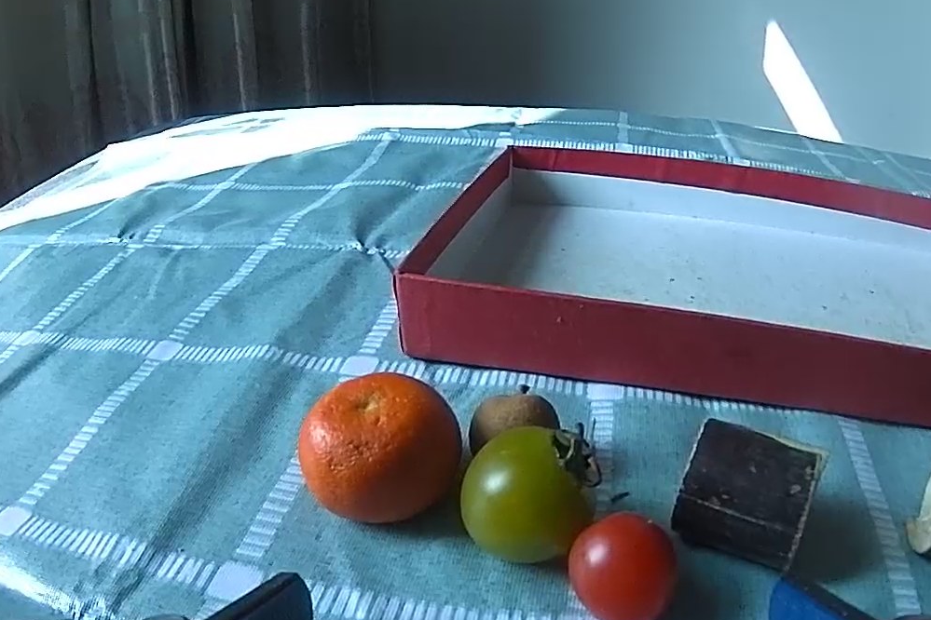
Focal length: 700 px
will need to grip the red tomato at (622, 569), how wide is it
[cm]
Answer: Approximately 2.7 cm.
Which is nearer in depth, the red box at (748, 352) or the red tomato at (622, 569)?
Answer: That would be the red tomato.
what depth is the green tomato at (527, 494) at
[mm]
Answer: It's about 160 mm away.
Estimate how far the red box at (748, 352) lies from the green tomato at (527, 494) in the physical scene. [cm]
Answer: Around 10.2 cm.
